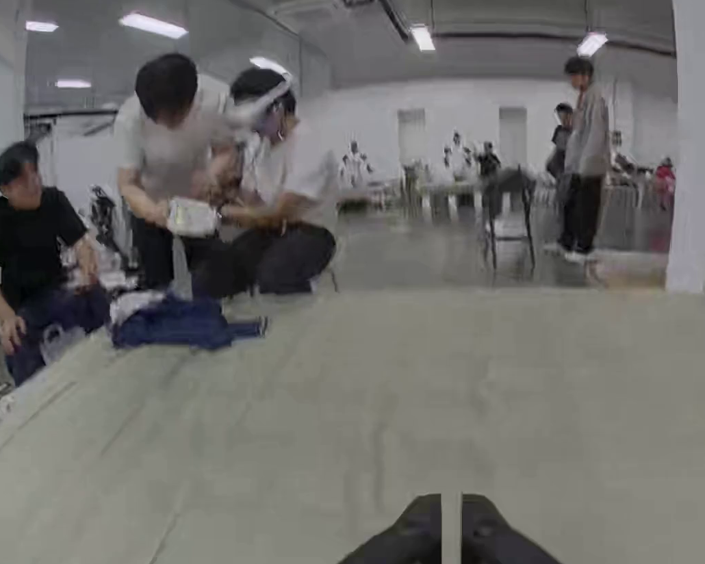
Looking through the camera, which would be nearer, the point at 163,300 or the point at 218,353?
the point at 218,353

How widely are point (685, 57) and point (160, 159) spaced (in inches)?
77.31

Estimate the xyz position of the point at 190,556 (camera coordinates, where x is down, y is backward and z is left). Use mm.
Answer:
(278, -333, 195)

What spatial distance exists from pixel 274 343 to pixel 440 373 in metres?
0.385

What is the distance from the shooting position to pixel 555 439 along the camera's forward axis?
0.413 m

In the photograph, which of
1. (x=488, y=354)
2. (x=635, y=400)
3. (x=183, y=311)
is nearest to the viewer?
(x=635, y=400)

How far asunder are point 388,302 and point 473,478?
0.638m

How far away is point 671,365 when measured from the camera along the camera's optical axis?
1.670 feet

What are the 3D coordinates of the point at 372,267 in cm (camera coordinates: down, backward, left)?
(-12.3, -341.5, -17.2)

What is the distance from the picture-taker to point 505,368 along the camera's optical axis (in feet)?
1.975

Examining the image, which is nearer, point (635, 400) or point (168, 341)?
point (635, 400)

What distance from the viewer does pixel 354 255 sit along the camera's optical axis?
156.33 inches

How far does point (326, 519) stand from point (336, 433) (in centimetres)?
15.0

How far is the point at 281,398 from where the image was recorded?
0.622 metres

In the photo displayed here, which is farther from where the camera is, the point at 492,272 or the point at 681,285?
the point at 492,272

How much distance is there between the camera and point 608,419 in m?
0.424

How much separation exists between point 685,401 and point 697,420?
0.164ft

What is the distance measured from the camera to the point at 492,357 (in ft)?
2.120

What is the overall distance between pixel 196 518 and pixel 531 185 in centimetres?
317.0

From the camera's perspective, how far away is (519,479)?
36.7 cm

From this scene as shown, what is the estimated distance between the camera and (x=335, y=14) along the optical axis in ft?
16.714

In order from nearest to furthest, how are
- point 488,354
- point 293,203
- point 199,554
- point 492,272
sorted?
point 199,554 < point 488,354 < point 293,203 < point 492,272

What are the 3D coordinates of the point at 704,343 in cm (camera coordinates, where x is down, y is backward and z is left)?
(10.2, -55.4, -70.2)
